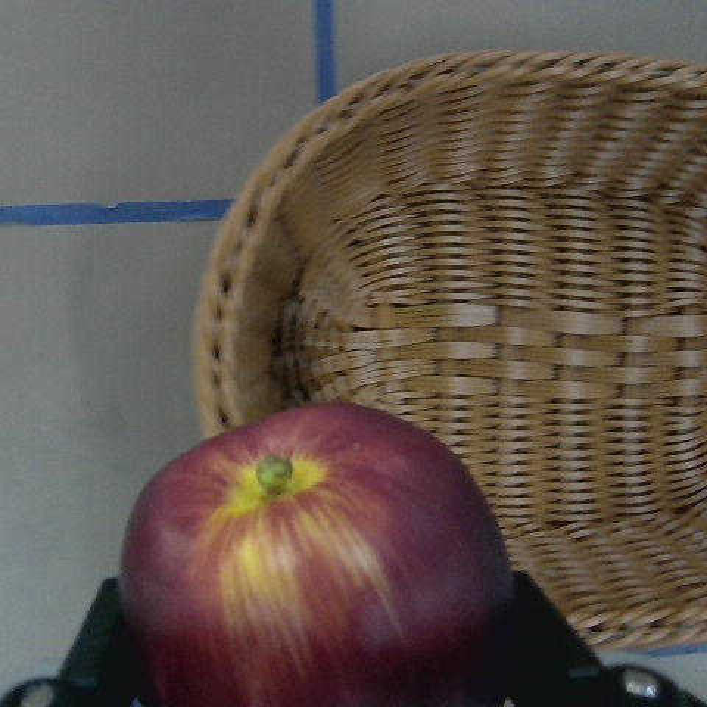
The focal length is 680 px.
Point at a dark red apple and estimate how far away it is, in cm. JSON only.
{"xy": [312, 558], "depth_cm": 12.1}
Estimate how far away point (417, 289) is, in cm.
32.6
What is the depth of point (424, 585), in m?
0.121
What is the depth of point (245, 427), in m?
0.156
